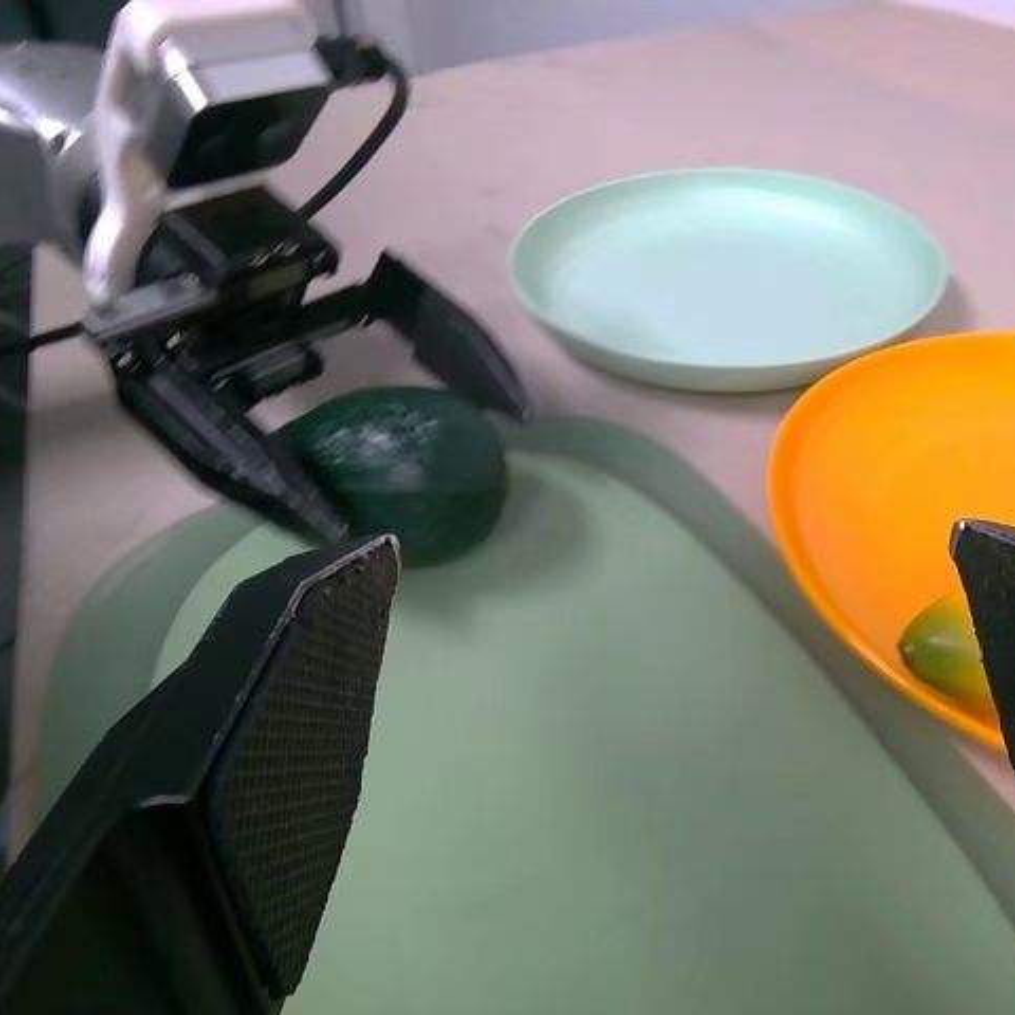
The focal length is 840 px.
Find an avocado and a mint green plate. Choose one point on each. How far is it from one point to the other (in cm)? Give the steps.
Avocado: at (407, 459), depth ~ 22.5 cm
Mint green plate: at (703, 280), depth ~ 38.3 cm
Gap in the image plane ~ 13.5 cm
Depth gap = 38.3 - 22.5 = 15.8 cm
Straight-line distance = sqrt(gap in the image plane**2 + depth gap**2) = sqrt(13.5**2 + 15.8**2) = 20.8 cm
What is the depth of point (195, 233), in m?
0.228
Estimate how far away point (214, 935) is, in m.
0.061
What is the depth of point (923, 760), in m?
0.196
